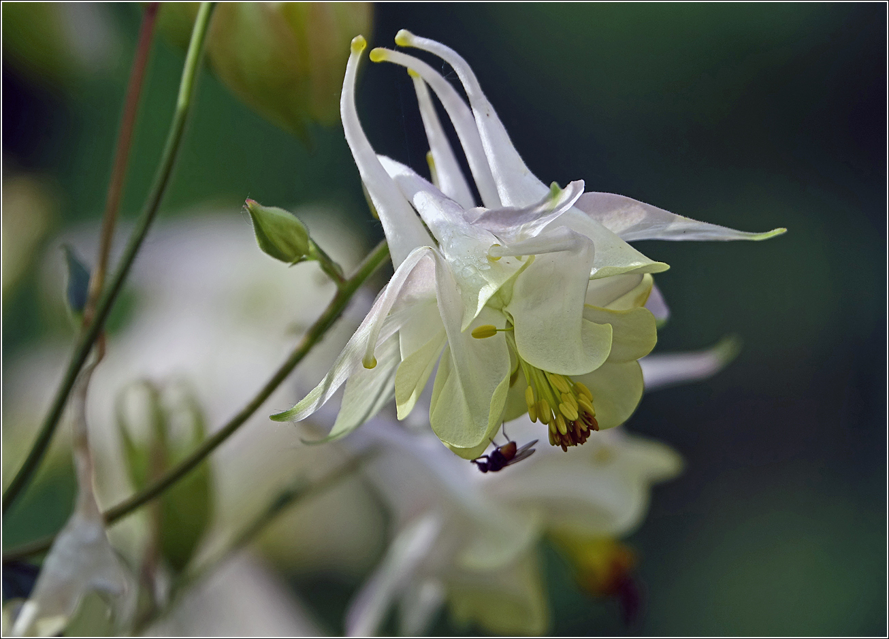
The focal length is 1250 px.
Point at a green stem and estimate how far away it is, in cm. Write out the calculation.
Pixel: (262, 392)
Edges: (116, 520), (388, 246)
Apparent size = √((388 - 116)² + (520 - 246)²) = 386 px
True size ≈ 4.1 cm
Depth = focal length × true size / apparent size = 1250 × 4.1 / 386 = 13.3 cm
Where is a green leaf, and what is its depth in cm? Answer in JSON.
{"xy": [75, 281], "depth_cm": 14.6}
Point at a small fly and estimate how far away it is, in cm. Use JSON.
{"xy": [504, 455], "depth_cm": 14.2}
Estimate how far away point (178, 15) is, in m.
0.160
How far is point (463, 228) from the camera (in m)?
0.124
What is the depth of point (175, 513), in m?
0.174
